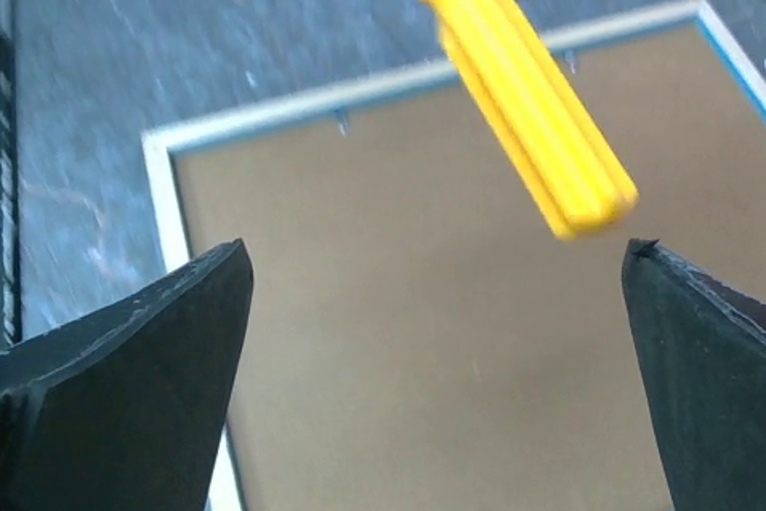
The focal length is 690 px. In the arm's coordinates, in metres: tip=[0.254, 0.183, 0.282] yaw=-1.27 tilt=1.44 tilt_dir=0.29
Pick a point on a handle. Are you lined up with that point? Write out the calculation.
Handle: pixel (521, 87)
Where the gripper would land if lowered vertically: (408, 464)
Offset right in the picture ≈ 0.014 m
Offset up in the picture ≈ 0.020 m
Picture right, in the arm's axes = (cos(yaw), sin(yaw)) = (cos(-1.27), sin(-1.27)) = (0.296, -0.955)
Picture up, in the arm's axes = (-sin(yaw), cos(yaw)) = (0.955, 0.296)
Move = offset right · picture right + offset up · picture up = 0.014 · (0.296, -0.955) + 0.020 · (0.955, 0.296) = (0.023, -0.007) m
Goal = tip + move = (0.254, 0.183) + (0.023, -0.007) = (0.277, 0.176) m
Length of the move = √(0.023² + (-0.007)²) = 0.024 m
Lined up (within 0.02 m)? 0.024 ≥ 0.02, so no
